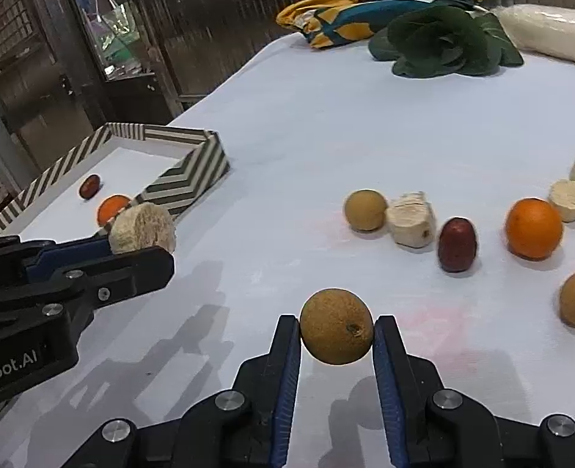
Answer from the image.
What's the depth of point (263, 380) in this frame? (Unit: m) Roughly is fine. About 0.09 m.
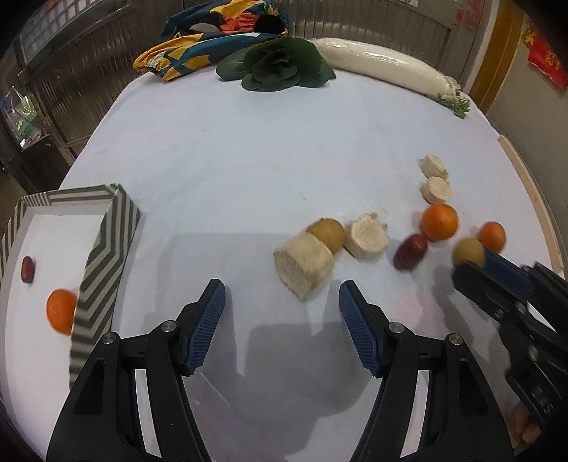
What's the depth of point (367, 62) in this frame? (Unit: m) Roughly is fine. About 0.27 m.
